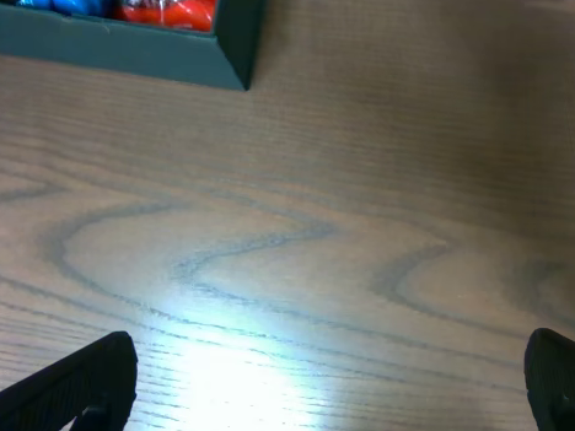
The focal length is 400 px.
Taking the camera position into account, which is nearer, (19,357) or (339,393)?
(339,393)

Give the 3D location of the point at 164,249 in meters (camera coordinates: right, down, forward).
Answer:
(-0.085, 0.024, 0.286)

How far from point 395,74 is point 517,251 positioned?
0.150 metres

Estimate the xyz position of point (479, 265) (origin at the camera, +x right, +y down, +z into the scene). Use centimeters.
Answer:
(13.2, 3.5, 26.2)

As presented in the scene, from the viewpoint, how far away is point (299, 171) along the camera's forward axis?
0.279 metres

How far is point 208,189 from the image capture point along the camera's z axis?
285 millimetres

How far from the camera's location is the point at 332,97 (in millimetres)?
279

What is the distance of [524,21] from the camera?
26.7cm

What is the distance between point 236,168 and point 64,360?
21.2 cm

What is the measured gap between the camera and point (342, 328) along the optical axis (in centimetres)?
27.0

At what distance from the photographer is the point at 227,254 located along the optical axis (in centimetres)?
28.1

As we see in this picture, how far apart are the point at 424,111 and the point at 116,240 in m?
0.234

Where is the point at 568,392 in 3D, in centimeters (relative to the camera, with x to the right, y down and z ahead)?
(5.6, 3.5, 7.3)

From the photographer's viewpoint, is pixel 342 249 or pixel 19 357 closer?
pixel 342 249

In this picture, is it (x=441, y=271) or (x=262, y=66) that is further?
(x=262, y=66)

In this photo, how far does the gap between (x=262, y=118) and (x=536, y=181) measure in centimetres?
19.6

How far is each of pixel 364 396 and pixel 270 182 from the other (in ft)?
0.524

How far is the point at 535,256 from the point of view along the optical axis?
0.258m

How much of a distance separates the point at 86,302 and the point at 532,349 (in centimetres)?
28.4

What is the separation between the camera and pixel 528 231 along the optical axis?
10.22 inches

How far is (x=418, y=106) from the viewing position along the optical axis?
0.893ft
